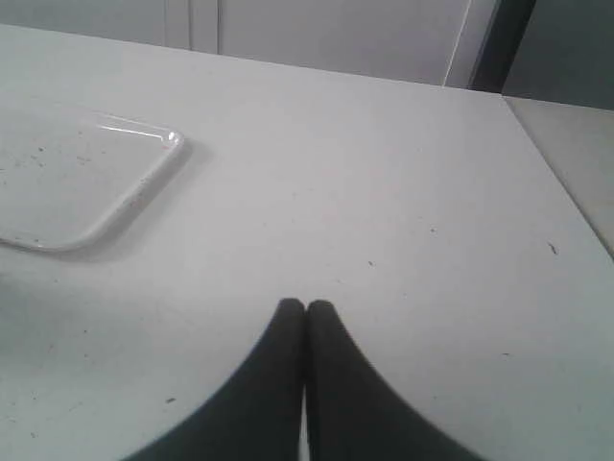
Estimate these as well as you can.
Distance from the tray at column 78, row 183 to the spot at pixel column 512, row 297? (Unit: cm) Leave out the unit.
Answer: 36.2
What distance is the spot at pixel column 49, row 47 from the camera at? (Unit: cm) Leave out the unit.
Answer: 63.6
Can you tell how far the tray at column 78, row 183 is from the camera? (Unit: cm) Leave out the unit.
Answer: 40.7
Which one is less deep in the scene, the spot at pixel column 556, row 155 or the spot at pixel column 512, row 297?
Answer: spot at pixel column 512, row 297
